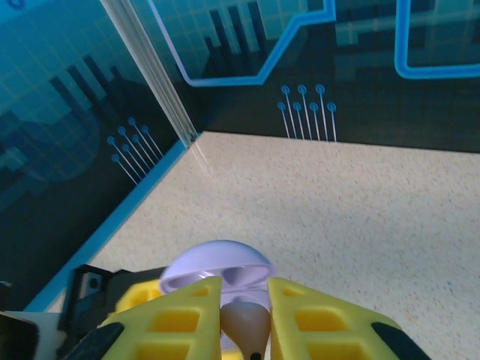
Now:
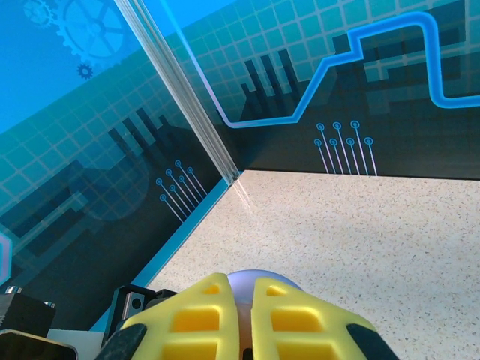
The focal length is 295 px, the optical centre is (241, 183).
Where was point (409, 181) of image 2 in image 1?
[365, 148]
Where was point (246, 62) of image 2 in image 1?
[211, 12]
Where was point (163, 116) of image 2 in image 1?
[115, 67]
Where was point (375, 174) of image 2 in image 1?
[334, 140]
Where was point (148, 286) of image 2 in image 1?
[100, 251]
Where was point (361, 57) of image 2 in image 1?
[334, 18]
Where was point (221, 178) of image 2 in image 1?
[178, 140]
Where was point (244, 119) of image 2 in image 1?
[205, 77]
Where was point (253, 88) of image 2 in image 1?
[218, 43]
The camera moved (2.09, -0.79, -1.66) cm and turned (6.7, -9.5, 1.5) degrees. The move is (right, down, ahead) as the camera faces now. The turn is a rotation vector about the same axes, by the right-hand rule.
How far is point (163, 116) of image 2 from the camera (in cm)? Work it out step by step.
Match in image 1: (115, 67)
Lens distortion: small
Corrected for the turn = (115, 67) rotated by (-6.7, 9.5, -1.5) degrees = (171, 113)
Shift in x = 171 − 163 = 8 px, too small to triangulate
Estimated depth ≈ 75.0 cm
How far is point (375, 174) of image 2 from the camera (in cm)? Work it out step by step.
Match in image 1: (334, 140)
Lens distortion: small
Corrected for the turn = (334, 140) rotated by (-6.7, 9.5, -1.5) degrees = (389, 170)
Shift in x = 389 − 375 = 14 px
Pixels from centre = 389 − 241 = 148 px
Depth = (focal length × move right − pixels from centre × move ahead) / shift = (295 × 2.09 − 148 × (-1.66)) / 14 = (616.55 − (-245.68)) / 14 = 862.23 / 14 = 61.6 cm
